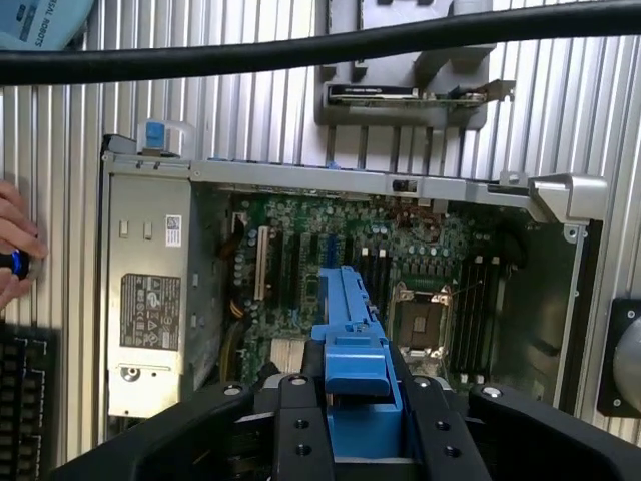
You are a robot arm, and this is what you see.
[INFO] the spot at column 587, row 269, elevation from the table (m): 0.171
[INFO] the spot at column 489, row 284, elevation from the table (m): 0.023
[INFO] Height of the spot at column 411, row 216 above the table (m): 0.028
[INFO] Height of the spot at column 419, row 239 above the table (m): 0.019
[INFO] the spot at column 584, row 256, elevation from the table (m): 0.170
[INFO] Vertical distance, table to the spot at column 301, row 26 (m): 0.000
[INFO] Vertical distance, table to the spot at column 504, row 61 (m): 0.000
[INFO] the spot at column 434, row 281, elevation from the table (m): 0.020
